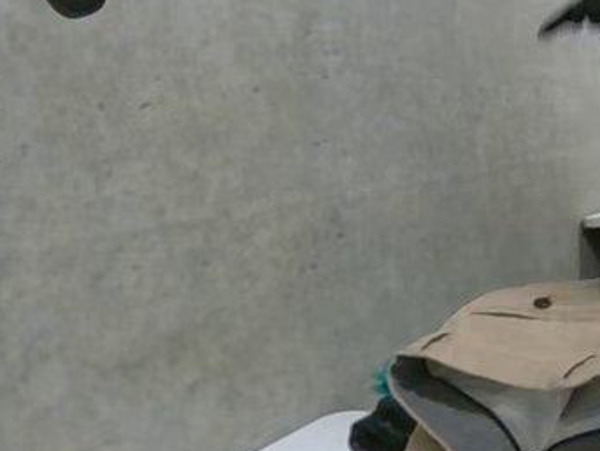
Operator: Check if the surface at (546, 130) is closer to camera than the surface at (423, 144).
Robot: no
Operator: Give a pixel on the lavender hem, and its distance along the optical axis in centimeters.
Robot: lavender hem not visible
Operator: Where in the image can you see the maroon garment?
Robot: not visible
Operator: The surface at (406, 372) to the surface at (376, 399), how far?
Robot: approx. 53.9 cm
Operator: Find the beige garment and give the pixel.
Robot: (574, 402)
